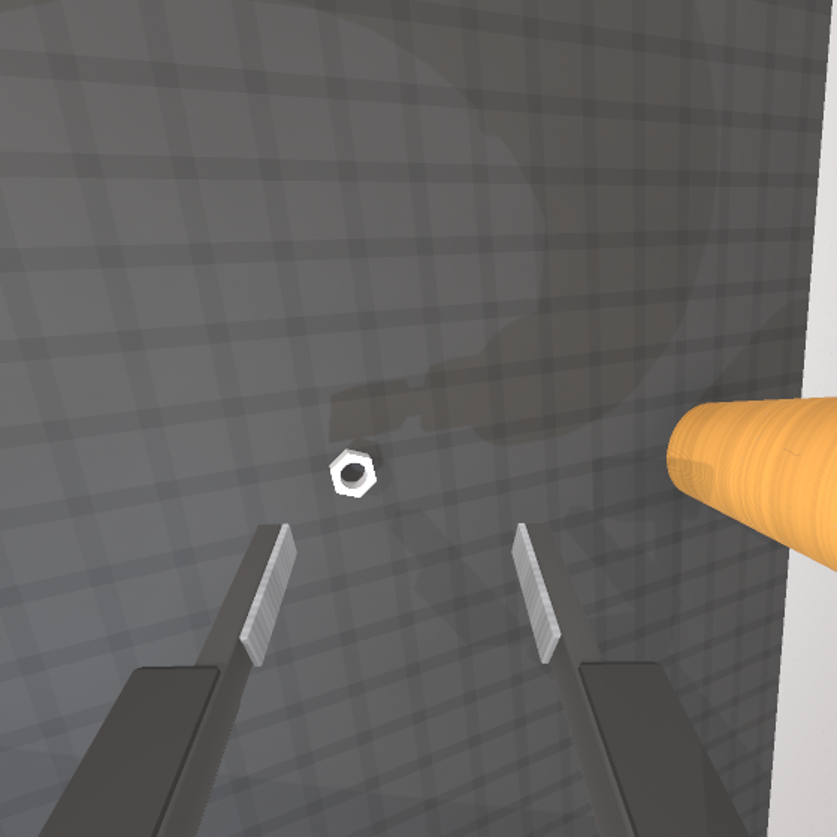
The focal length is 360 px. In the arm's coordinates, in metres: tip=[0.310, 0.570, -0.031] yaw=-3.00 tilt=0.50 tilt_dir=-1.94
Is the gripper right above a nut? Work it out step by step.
Nut: pixel (357, 485)
Going straight down, the gripper lands at: (373, 477)
Gap right in the image ≈ -0.009 m
Gap up in the image ≈ -0.002 m
Image right, in the arm's axes = (cos(yaw), sin(yaw)) = (cos(-3.00), sin(-3.00)) = (-0.990, -0.141)
Image up, in the arm's axes = (-sin(yaw), cos(yaw)) = (0.141, -0.990)
Move = gap right × image right + gap up × image up = -0.009 × (-0.990, -0.141) + (-0.002) × (0.141, -0.990) = (0.009, 0.003) m
Goal = tip + move = (0.310, 0.570) + (0.009, 0.003) = (0.319, 0.573) m
Distance to move = √(0.009² + 0.003²) = 0.009 m
Lined up (within 0.02 m)? 0.009 < 0.02, so yes
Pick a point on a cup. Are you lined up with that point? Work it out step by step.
Cup: pixel (764, 468)
Going straight down, the gripper lands at: (373, 477)
Gap right in the image ≈ 0.182 m
Gap up in the image ≈ 0.007 m
Image right, in the arm's axes = (cos(yaw), sin(yaw)) = (cos(-3.00), sin(-3.00)) = (-0.990, -0.141)
Image up, in the arm's axes = (-sin(yaw), cos(yaw)) = (0.141, -0.990)
Move = gap right × image right + gap up × image up = 0.182 × (-0.990, -0.141) + 0.007 × (0.141, -0.990) = (-0.179, -0.033) m
Goal = tip + move = (0.310, 0.570) + (-0.179, -0.033) = (0.131, 0.537) m
Distance to move = √((-0.179)² + (-0.033)²) = 0.182 m
Lined up (within 0.02 m)? 0.182 ≥ 0.02, so no
